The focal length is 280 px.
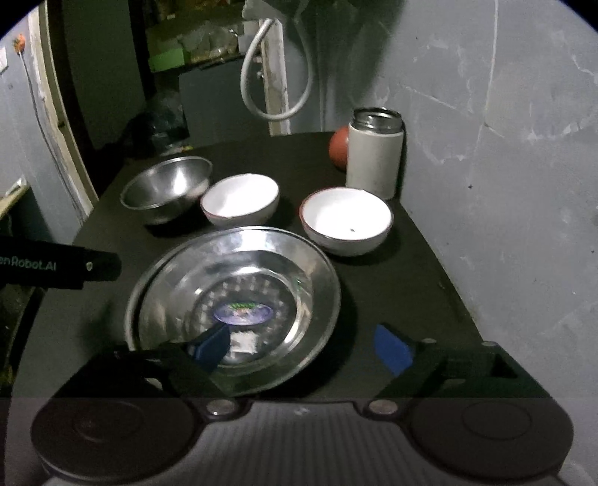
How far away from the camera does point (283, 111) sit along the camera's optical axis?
719 millimetres

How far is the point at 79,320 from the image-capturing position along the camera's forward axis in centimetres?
22.3

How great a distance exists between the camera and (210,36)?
53.51 inches

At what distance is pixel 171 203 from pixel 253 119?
0.922 metres

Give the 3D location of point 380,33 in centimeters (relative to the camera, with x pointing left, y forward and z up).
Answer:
(-10.3, 26.9, 29.9)

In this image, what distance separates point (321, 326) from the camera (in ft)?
0.593

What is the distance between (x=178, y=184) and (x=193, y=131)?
86.1 cm

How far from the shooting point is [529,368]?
14.2 centimetres

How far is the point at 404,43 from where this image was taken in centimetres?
22.9

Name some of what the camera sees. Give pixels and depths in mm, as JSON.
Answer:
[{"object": "black table", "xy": [404, 284], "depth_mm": 244}, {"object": "steel bowl", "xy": [165, 191], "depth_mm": 346}, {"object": "white flask", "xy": [376, 153], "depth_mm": 295}]

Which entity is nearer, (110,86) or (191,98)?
(191,98)

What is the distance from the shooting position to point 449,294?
0.231m

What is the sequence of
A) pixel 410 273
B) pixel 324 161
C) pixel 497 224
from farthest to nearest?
pixel 324 161 > pixel 410 273 > pixel 497 224

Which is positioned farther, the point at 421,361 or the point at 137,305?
the point at 137,305

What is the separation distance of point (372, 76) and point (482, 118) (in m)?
0.244

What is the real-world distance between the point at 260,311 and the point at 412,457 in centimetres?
18.9

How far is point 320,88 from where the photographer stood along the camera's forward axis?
0.650m

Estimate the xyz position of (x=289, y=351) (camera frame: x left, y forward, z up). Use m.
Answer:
(0.009, 0.180, -0.063)
